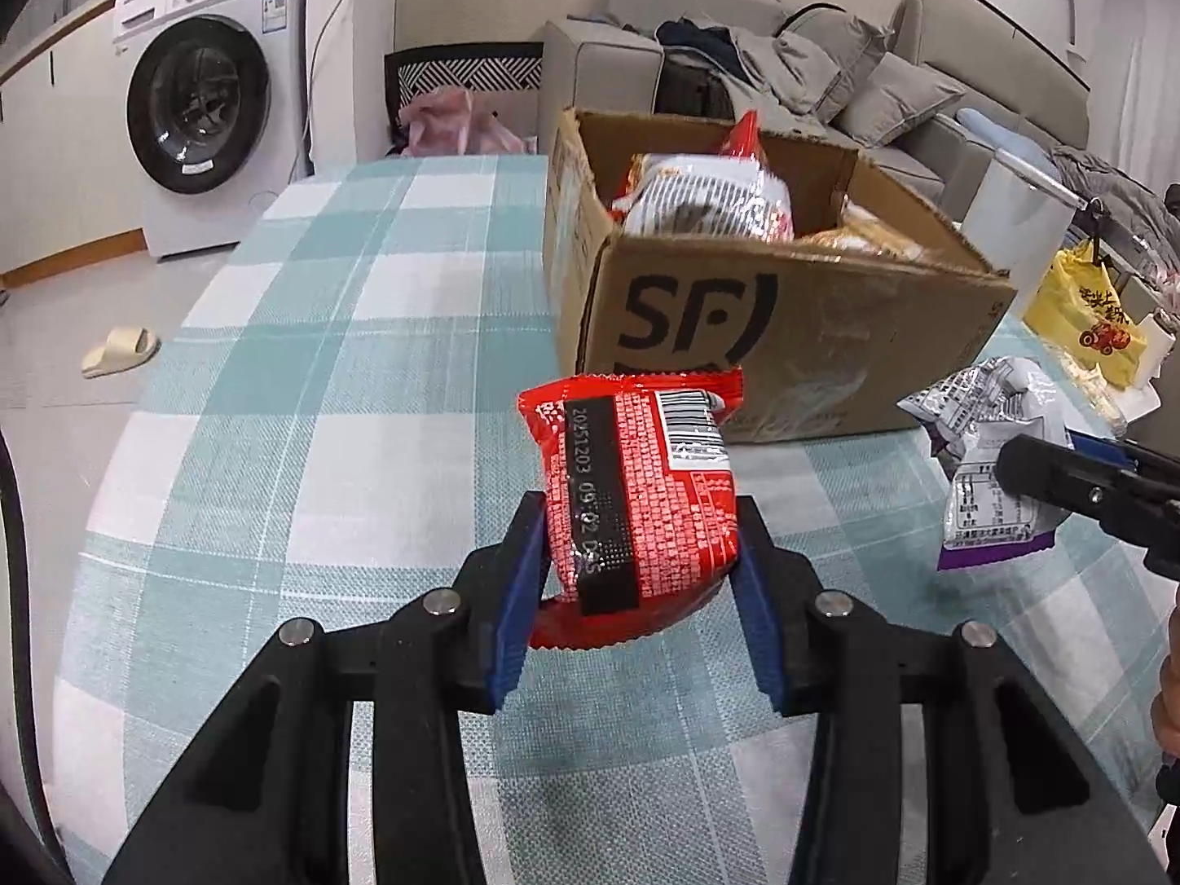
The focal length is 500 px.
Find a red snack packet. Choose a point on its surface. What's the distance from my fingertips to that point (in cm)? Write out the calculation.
Where the fingertips would meet: at (638, 508), depth ≈ 13.1 cm
Red snack packet: at (636, 495), depth ≈ 11.3 cm
Ahead = object depth - fingertip depth = 11.3 - 13.1 = -1.8 cm
Right of the fingertips ≈ 0.0 cm
Down from the fingertips ≈ -0.8 cm
Straight-line distance = √(ahead² + right² + down²) = √((-1.8)² + 0.0² + (-0.8)²) = 2.0 cm
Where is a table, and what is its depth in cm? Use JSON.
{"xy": [327, 372], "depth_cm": 27.2}
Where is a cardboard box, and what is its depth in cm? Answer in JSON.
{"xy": [783, 348], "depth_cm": 22.6}
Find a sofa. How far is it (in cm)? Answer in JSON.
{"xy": [1006, 63], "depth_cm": 213.6}
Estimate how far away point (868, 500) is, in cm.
26.4
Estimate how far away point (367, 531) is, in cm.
20.5
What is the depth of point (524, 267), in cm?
38.7
